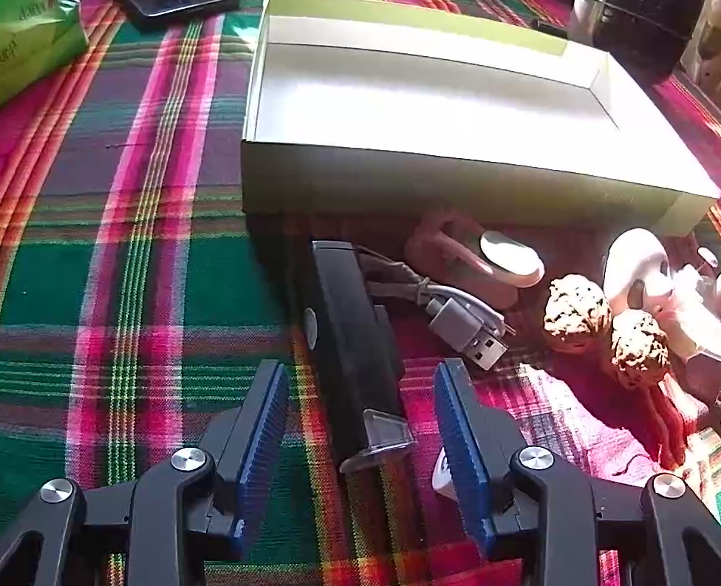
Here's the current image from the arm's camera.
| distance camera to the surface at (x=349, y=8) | 23.2 cm |
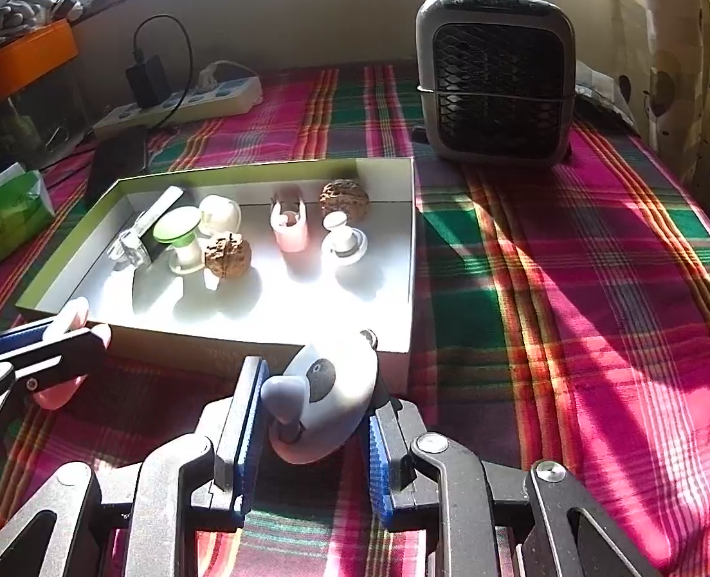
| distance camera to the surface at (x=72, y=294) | 23.9 cm |
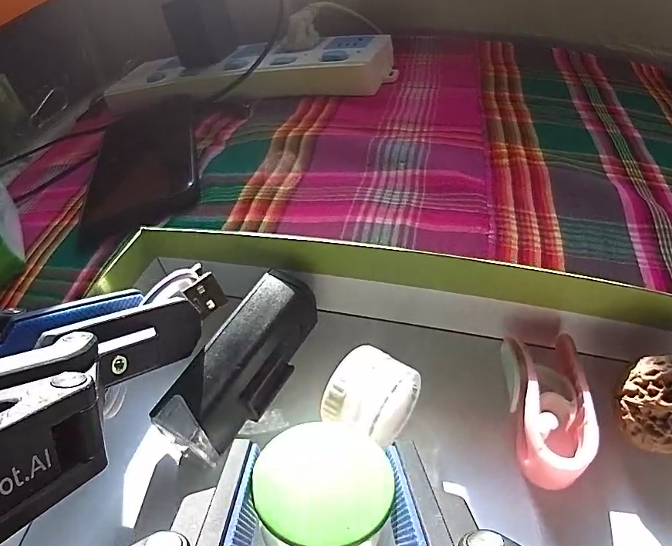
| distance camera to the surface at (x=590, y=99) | 29.5 cm |
